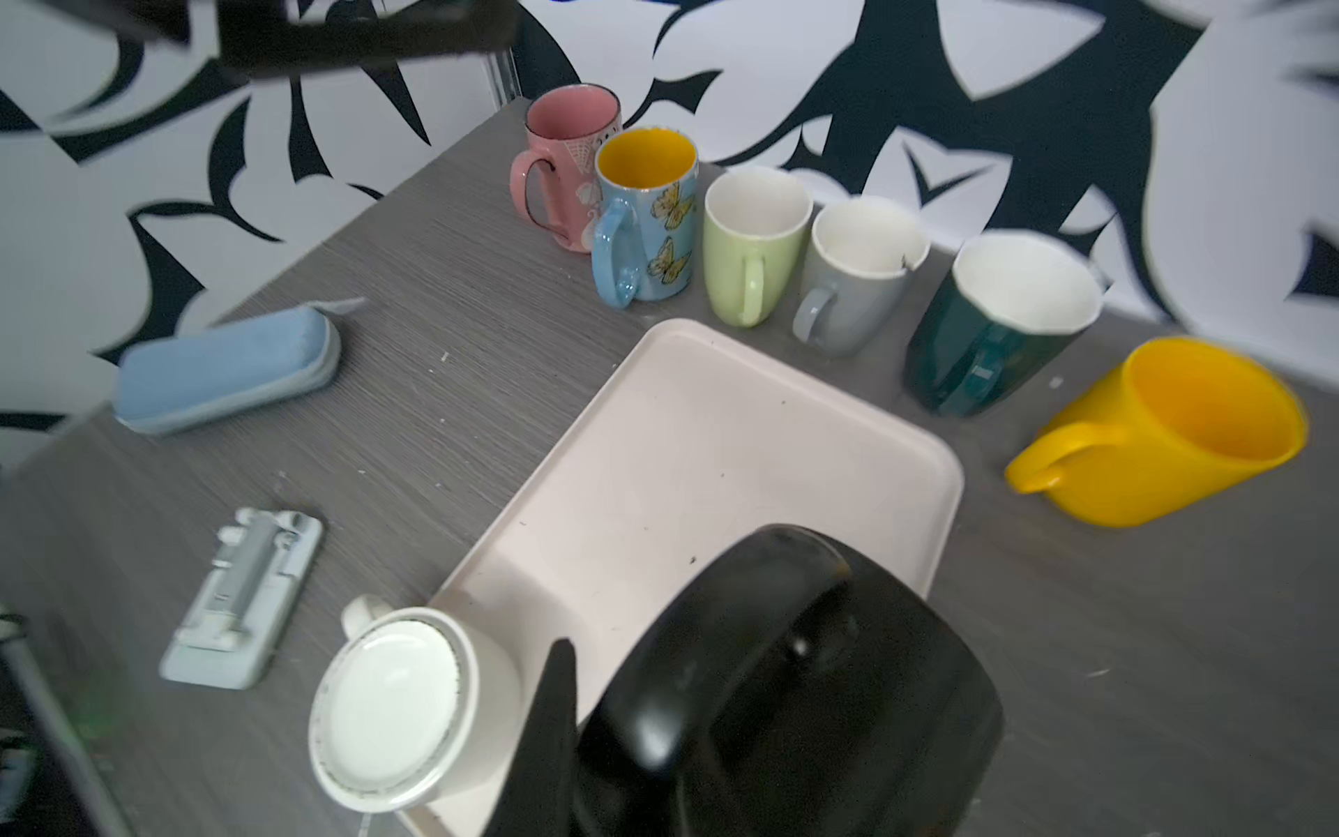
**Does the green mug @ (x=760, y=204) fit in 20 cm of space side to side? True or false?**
True.

